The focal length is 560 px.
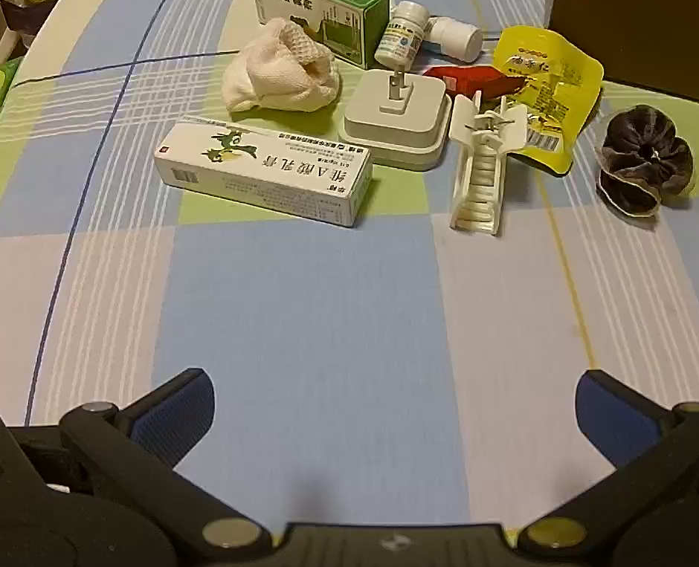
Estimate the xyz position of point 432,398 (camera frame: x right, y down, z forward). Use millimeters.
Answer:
(38, 54, 255)

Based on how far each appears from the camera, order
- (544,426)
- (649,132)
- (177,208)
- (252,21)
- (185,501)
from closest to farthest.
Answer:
1. (185,501)
2. (544,426)
3. (649,132)
4. (177,208)
5. (252,21)

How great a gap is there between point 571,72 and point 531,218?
0.124 meters

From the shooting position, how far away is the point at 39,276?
0.998 ft

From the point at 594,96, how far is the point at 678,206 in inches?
3.83

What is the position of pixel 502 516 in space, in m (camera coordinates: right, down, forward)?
(0.065, 0.104, 0.223)

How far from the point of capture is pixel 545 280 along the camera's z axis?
28.3 cm

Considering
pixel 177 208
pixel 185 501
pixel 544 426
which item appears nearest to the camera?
pixel 185 501

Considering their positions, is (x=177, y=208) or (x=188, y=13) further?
(x=188, y=13)

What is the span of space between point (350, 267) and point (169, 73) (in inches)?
9.19

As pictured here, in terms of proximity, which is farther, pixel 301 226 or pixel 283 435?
pixel 301 226

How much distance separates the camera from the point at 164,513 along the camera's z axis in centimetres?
6.8

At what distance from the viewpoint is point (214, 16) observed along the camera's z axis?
43.4 centimetres

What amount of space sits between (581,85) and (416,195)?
151mm

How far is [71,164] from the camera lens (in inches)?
13.87

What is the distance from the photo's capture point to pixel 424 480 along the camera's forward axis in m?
0.235

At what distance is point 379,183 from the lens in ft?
1.066

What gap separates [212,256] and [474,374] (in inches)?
6.09

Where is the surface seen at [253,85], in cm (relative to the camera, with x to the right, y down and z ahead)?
(-6.3, -12.5, 33.5)

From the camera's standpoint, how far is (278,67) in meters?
0.317

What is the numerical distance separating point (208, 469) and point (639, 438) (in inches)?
7.79

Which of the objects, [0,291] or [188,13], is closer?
[0,291]

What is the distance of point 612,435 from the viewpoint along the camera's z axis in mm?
113
